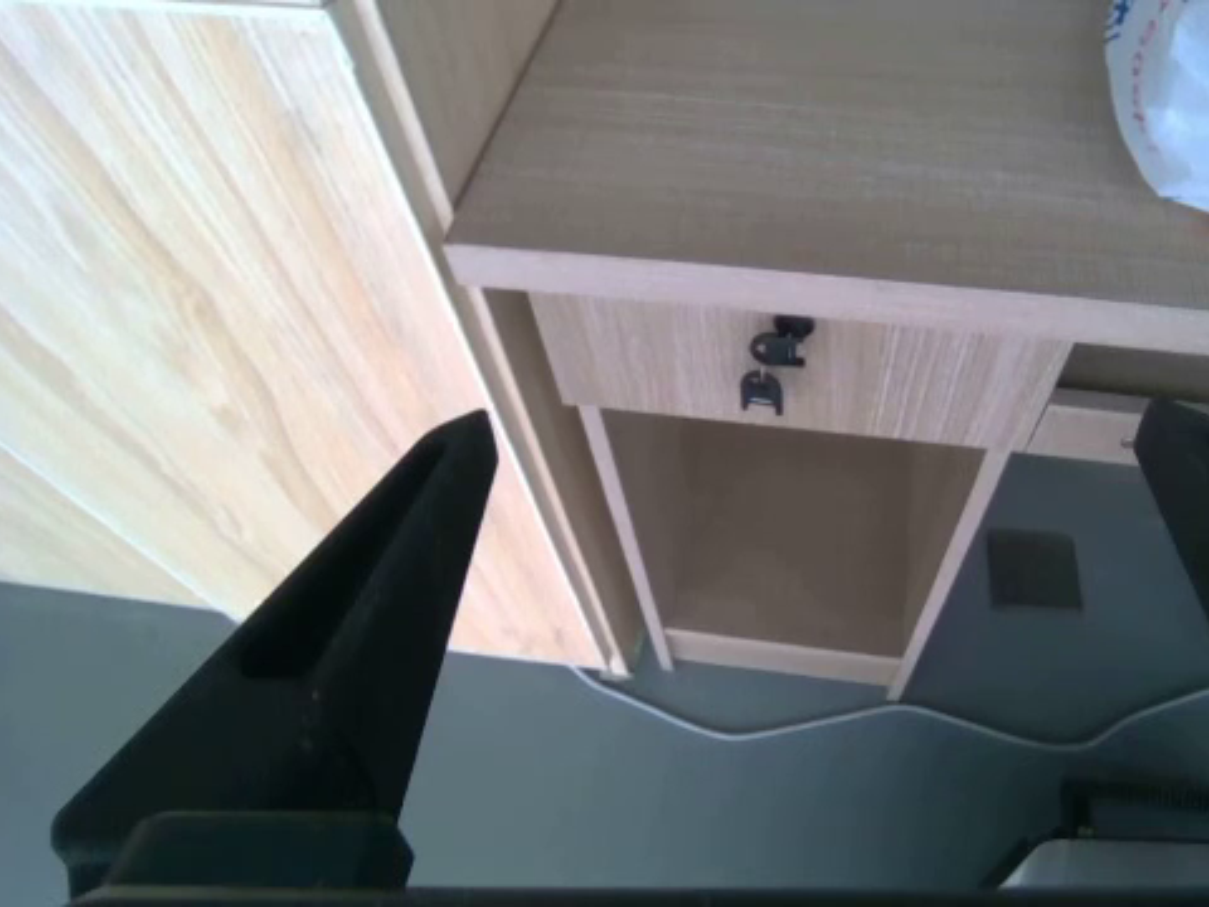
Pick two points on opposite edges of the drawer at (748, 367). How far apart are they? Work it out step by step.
Real span ~ 28.9 cm
Opposite edges: (548, 348), (1041, 396)
Span in pixels = sqrt((1041 - 548)**2 + (396 - 348)**2) = 495 px
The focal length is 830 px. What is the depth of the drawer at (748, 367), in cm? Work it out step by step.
Distance from the camera = focal length * real span / span in pixels = 830 * 28.9 / 495 = 48.5 cm
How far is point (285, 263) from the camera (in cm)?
44.9
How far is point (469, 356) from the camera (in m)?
0.498
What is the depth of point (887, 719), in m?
0.977
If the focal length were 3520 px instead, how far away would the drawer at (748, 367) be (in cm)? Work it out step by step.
Distance from the camera = focal length * real span / span in pixels = 3520 * 28.9 / 495 = 205.5 cm
